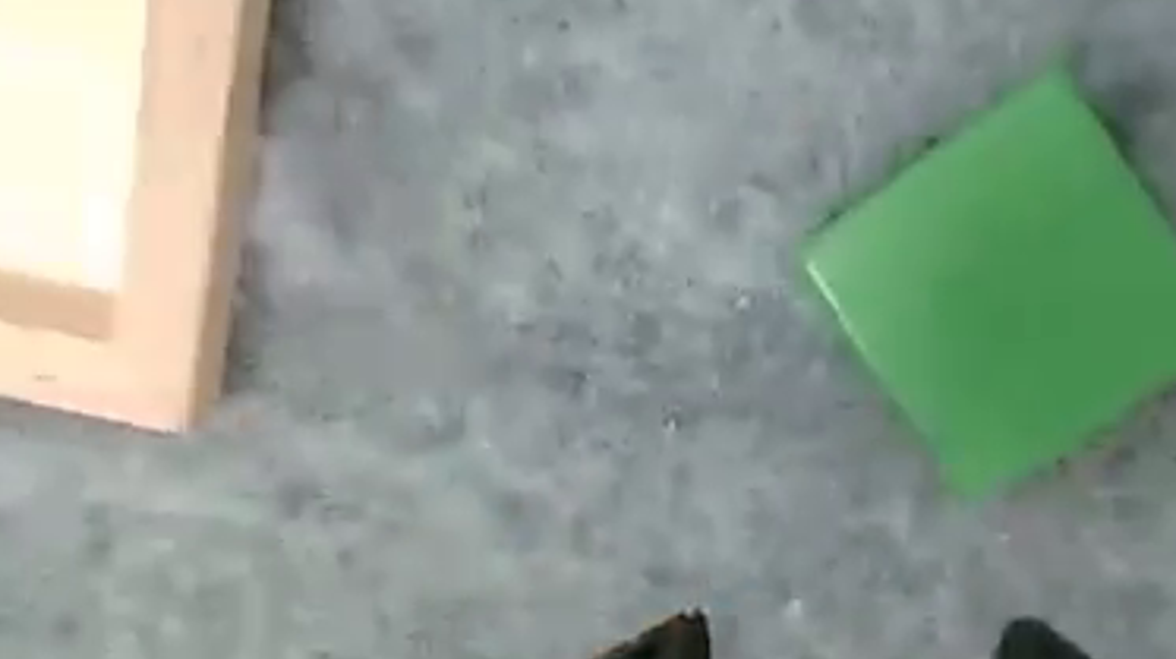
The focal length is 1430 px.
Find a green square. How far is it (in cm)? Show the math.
Pixel: (1013, 275)
Edges: (923, 155), (1112, 428)
Apparent size = sqrt((1112 - 923)^2 + (428 - 155)^2) = 332 px
Real size ≈ 3.7 cm
Depth = focal length * real size / apparent size = 1430 * 3.7 / 332 = 15.9 cm
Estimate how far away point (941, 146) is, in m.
0.152
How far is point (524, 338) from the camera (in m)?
0.167
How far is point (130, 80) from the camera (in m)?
0.154
